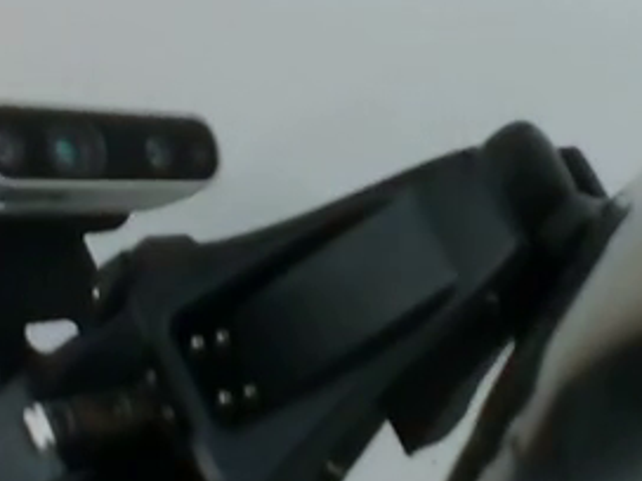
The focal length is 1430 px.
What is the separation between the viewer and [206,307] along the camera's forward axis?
0.266m

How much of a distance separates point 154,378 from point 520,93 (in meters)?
0.612

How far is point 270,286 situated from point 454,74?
61.1 centimetres

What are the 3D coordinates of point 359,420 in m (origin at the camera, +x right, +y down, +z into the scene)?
(0.007, 0.034, 0.266)

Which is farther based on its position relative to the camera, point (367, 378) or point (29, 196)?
point (29, 196)

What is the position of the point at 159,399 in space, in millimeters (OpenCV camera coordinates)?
(-29, 28, 256)

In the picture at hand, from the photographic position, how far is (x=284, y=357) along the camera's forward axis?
262 millimetres

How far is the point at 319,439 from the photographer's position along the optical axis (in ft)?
0.855

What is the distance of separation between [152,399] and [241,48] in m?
0.742

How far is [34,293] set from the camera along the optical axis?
0.341m

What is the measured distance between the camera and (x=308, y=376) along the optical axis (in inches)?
10.24

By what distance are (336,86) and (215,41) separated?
3.69 inches

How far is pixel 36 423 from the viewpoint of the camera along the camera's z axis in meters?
0.252

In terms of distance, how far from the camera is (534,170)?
27.8 centimetres

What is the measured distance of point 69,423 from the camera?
25.1 centimetres

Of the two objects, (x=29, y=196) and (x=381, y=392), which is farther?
(x=29, y=196)

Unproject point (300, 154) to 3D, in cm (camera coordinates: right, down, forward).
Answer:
(-1.5, -6.4, 106.9)

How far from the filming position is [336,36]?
899 millimetres

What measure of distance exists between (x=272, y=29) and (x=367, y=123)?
95 mm

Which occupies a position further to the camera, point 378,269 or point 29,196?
point 29,196

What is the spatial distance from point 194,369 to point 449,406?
0.173 ft
